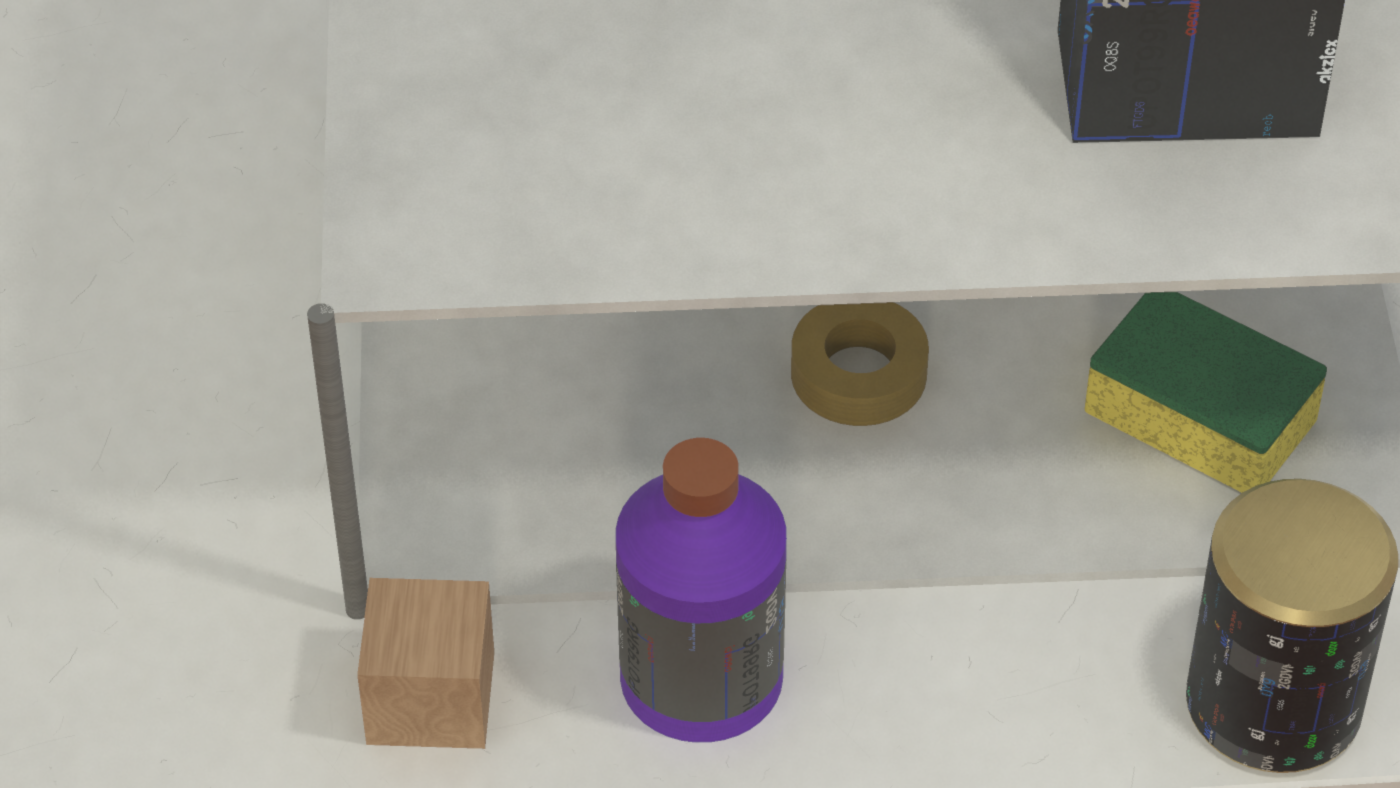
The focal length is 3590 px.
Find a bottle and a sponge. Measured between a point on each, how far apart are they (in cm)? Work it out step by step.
Bottle: pixel (701, 597), depth ≈ 142.3 cm
Sponge: pixel (1205, 389), depth ≈ 156.5 cm
Difference across the image ≈ 23.5 cm
Depth difference = 156.5 − 142.3 = 14.2 cm
Total distance = √(difference across the image² + depth difference²) = √(23.5² + 14.2²) = 27.5 cm
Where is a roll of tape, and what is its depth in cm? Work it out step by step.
Location: (859, 389)
Edge pixels: (791, 364), (927, 364)
Size in the image = 927 − 791 = 136 px
Physical size ≈ 6.1 cm
Depth = focal length × physical size / size in the image = 3590 × 6.1 / 136 = 161.0 cm
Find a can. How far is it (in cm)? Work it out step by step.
Location: (1290, 624)
Edge pixels: (1253, 768), (1321, 482)
Size in the image = √((1321 − 1253)² + (768 − 482)²) = 294 px
Physical size ≈ 12.6 cm
Depth = focal length × physical size / size in the image = 3590 × 12.6 / 294 = 153.9 cm
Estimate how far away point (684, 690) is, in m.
1.470
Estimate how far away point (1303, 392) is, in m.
1.563
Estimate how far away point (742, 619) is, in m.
1.439
